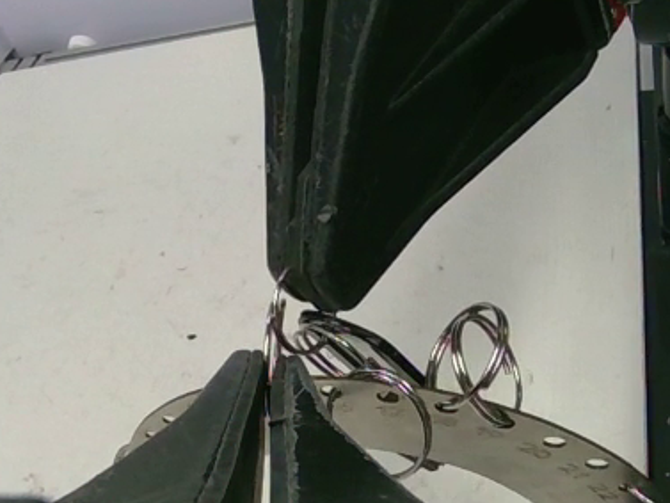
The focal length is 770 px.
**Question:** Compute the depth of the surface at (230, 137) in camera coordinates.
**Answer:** 67.3 cm

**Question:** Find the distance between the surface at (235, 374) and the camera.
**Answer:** 12.9 cm

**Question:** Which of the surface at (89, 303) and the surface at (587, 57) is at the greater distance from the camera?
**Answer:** The surface at (89, 303)

